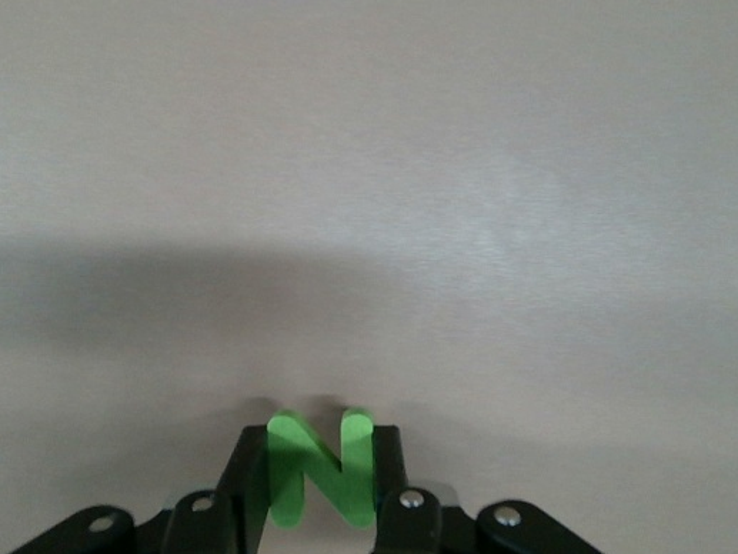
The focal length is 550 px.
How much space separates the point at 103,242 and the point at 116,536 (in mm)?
98

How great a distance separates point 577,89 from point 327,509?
0.161 m

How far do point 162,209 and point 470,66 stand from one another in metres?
0.111

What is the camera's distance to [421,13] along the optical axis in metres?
0.179

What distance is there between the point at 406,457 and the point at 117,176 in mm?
130

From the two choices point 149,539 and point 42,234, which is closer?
point 149,539

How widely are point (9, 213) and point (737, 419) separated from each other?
0.250m

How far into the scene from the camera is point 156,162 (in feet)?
0.572

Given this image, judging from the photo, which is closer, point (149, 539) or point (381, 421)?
point (149, 539)

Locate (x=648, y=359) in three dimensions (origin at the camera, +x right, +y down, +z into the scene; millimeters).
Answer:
(94, 27, 188)

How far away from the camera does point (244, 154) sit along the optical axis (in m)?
0.176

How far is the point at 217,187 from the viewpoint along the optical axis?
176 millimetres

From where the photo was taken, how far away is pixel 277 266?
0.178m

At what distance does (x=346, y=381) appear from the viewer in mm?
181

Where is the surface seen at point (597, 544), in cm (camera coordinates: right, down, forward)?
(7.6, 8.9, 18.8)

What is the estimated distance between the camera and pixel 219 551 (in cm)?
9.8

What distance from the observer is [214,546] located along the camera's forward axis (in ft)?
0.333

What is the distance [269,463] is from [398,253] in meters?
0.075

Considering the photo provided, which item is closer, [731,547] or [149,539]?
[149,539]

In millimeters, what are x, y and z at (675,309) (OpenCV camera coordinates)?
(103, 11, 188)

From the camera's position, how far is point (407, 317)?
0.181 metres
